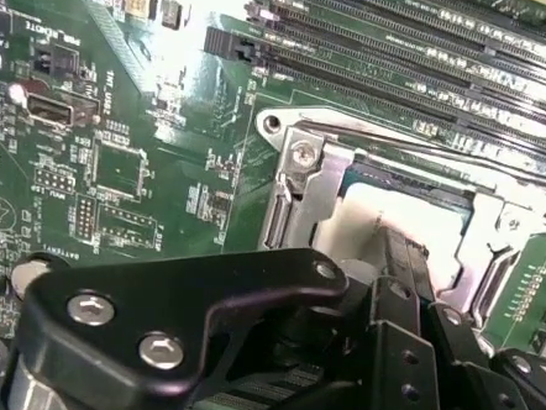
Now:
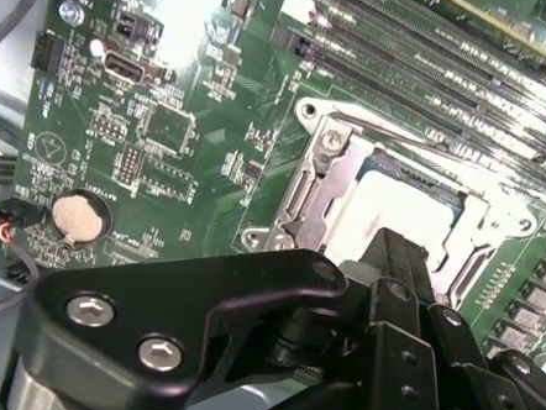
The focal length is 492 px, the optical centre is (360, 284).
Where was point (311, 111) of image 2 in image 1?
[275, 124]
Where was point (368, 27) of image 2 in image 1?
[324, 13]
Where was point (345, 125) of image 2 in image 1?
[316, 134]
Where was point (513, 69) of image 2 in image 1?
[509, 33]
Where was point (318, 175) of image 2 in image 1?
[294, 198]
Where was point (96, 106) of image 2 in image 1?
[37, 158]
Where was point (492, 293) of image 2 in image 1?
[523, 303]
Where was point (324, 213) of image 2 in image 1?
[309, 240]
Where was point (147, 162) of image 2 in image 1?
[104, 211]
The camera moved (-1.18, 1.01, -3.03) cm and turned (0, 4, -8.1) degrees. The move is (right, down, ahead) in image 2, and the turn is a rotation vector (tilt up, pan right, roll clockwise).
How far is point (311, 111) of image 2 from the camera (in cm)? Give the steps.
Match in image 1: (275, 124)
Lens distortion: small
With the camera's turn undone = (275, 124) rotated by (0, -4, 8.1) degrees = (263, 109)
Parallax in x = 263 - 311 = -48 px
Pixels from centre = 263 - 360 = -97 px
Depth = (focal length * move right - pixels from centre * move ahead) / parallax = (492 * (-1.18) - (-97) * (-3.03)) / (-48) = (-580.56 - 293.91) / (-48) = -874.47 / (-48) = 18.2 cm
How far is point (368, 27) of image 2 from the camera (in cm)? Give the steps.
Match in image 1: (324, 13)
Lens distortion: small
With the camera's turn undone = (324, 13) rotated by (0, -4, 8.1) degrees = (328, 7)
Parallax in x = 328 - 368 = -40 px
Pixels from centre = 328 - 360 = -32 px
Depth = (focal length * move right - pixels from centre * move ahead) / parallax = (492 * (-1.18) - (-32) * (-3.03)) / (-40) = (-580.56 - 96.96) / (-40) = -677.52 / (-40) = 16.9 cm
